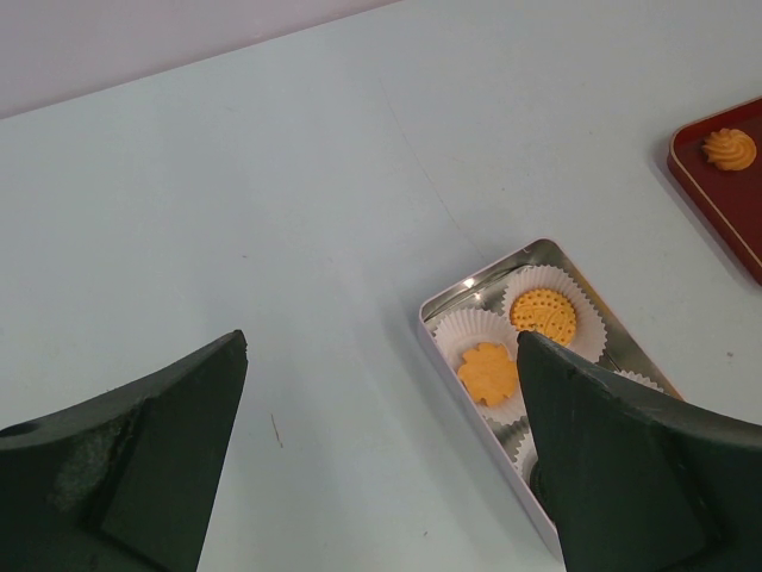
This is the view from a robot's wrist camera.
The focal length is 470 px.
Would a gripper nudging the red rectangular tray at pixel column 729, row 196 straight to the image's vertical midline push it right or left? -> left
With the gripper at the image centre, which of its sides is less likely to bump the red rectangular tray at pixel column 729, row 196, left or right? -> left
